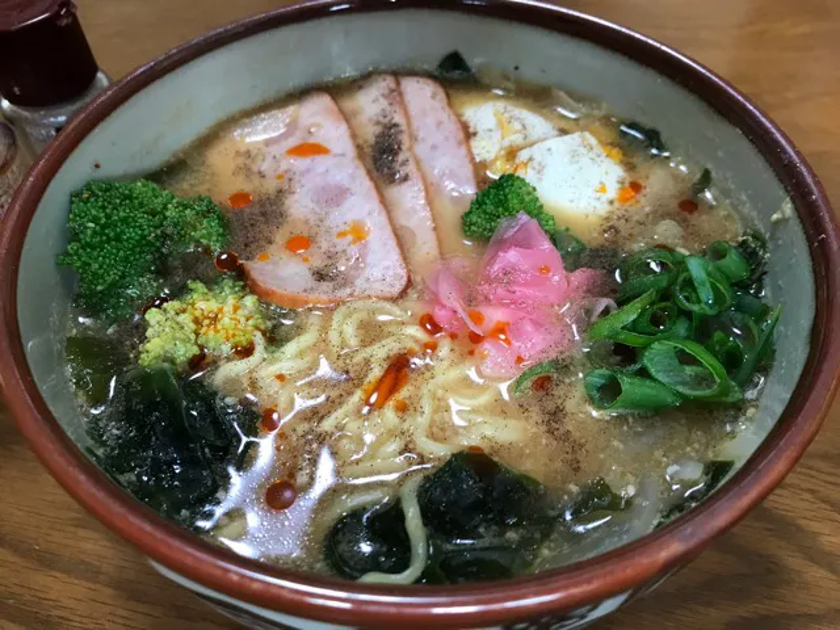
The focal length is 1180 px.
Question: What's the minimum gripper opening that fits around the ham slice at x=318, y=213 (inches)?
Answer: 1.4 inches

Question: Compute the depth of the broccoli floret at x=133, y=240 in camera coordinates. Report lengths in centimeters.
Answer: 29.0 centimeters

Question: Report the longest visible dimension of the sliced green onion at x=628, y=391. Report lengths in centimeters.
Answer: 2.3 centimeters

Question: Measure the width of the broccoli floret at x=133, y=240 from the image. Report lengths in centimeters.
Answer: 3.8 centimeters

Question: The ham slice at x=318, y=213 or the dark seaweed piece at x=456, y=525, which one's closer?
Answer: the dark seaweed piece

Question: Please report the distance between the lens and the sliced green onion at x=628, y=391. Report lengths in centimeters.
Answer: 26.7 centimeters

